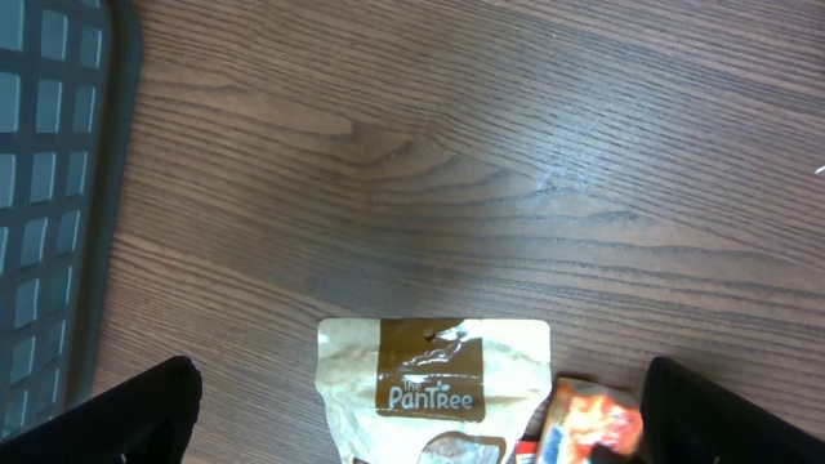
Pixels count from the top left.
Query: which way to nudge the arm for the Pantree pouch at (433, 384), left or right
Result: right
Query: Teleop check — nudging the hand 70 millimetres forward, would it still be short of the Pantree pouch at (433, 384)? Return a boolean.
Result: True
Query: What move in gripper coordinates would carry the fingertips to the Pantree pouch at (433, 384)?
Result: Right by 13 millimetres / down by 136 millimetres / forward by 130 millimetres
